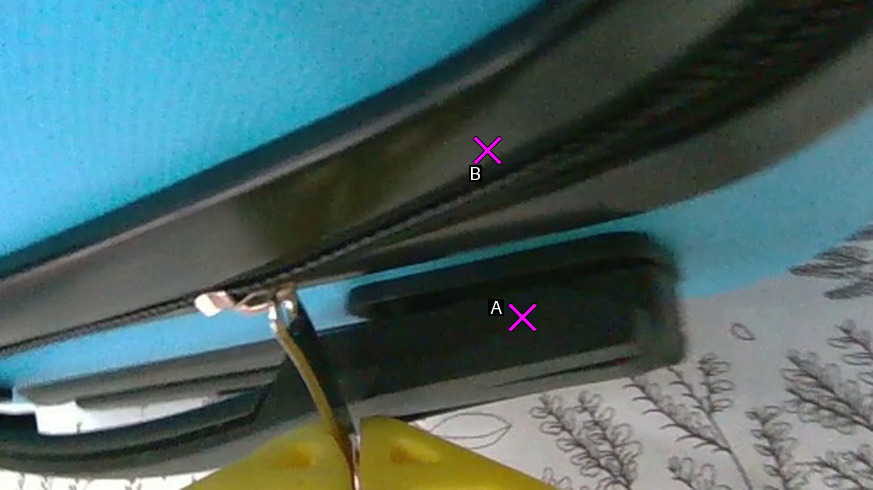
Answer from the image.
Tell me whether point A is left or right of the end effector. right
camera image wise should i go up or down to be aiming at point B up
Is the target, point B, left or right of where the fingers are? right
